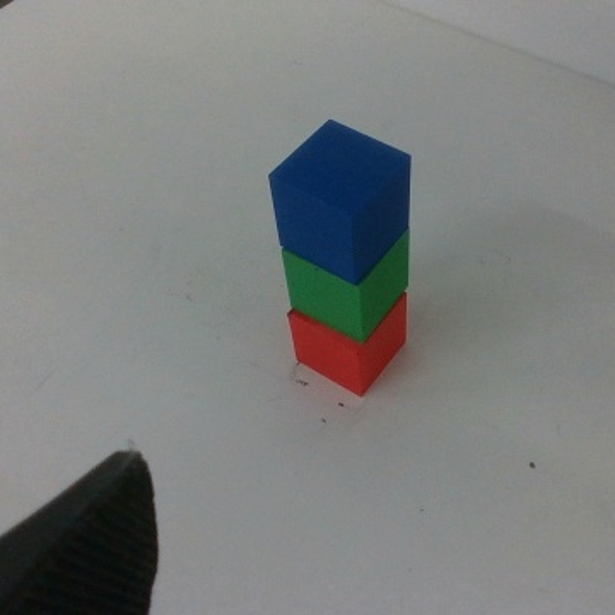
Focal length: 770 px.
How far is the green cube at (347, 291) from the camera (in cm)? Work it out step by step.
Real span: about 6.6 cm
Edge pixels: (291, 300), (408, 282)
Span in pixels = sqrt((408 - 291)^2 + (300 - 282)^2) = 118 px
Depth = focal length * real span / span in pixels = 770 * 6.6 / 118 = 43.1 cm
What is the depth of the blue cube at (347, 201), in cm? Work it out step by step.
Real span: about 7.2 cm
Edge pixels: (279, 167), (404, 231)
Span in pixels = sqrt((404 - 279)^2 + (231 - 167)^2) = 140 px
Depth = focal length * real span / span in pixels = 770 * 7.2 / 140 = 39.6 cm
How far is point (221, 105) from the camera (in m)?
0.630
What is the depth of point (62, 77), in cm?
65.6
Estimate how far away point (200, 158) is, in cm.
59.5
